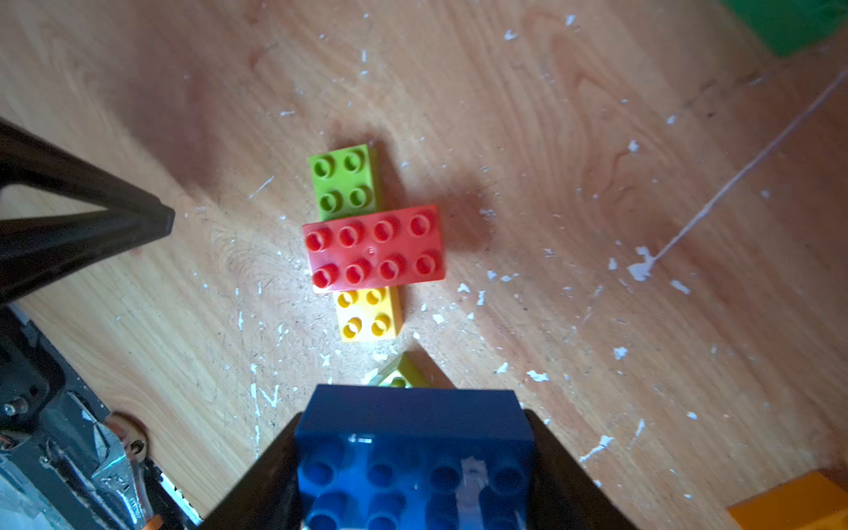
Query: the red lego brick near (375, 251) vs the blue brick near (387, 444), which is further away
Result: red lego brick
Query: Tell me the actual length of the red lego brick near (375, 251). [metres]
Result: 0.063
Query: depth from camera for the yellow brick near (369, 313)
[metres]
Result: 0.160
Query: Find the real distance, not the image one, between the blue brick near (387, 444) and the yellow brick near (369, 313). [metres]
Result: 0.093
